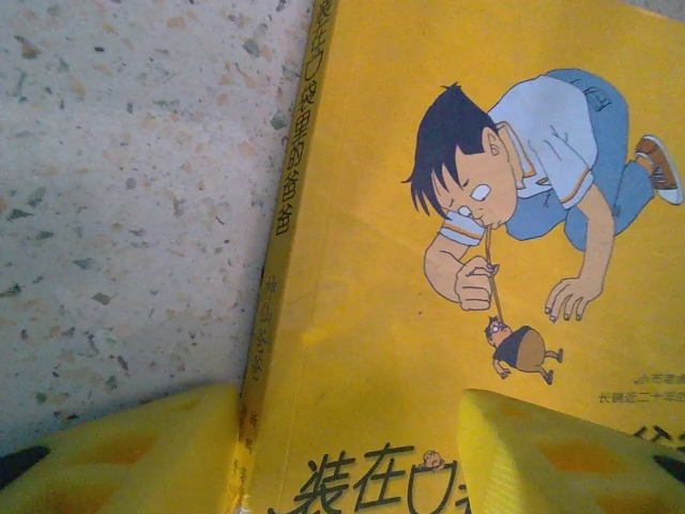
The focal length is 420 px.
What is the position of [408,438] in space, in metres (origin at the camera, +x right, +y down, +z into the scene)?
(0.016, 0.044, 0.100)

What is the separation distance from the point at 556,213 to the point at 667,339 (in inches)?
2.22

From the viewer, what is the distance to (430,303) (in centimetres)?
10.4

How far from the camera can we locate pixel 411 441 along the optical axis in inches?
3.95

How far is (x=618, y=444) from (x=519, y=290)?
53 millimetres

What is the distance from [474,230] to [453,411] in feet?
0.15

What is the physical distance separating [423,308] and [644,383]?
7.9 cm

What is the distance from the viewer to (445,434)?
0.10 m

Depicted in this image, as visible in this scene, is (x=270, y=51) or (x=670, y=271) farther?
(x=670, y=271)

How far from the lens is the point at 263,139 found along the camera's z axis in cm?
9.7

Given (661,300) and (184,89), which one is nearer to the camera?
(184,89)

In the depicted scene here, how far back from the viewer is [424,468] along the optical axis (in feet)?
0.33

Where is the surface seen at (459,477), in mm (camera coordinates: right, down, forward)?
(30, 55, 104)

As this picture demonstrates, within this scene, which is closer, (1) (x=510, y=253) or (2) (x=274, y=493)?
(2) (x=274, y=493)

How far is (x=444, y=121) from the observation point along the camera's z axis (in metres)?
0.11

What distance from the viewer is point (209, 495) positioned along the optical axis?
7.5 centimetres

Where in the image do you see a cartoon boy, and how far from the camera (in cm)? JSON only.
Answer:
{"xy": [514, 171], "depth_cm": 11.7}

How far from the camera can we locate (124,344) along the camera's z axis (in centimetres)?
8.1
